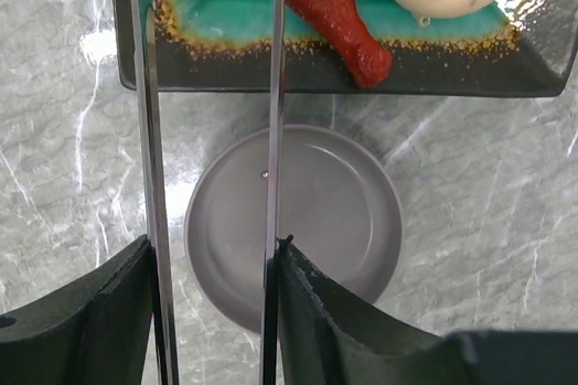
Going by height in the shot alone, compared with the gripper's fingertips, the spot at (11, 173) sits higher.
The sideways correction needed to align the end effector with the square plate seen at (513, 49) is 5.2 in right.
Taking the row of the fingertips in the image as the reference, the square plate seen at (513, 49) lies above it.
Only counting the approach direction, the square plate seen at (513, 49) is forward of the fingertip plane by 3.8 in.
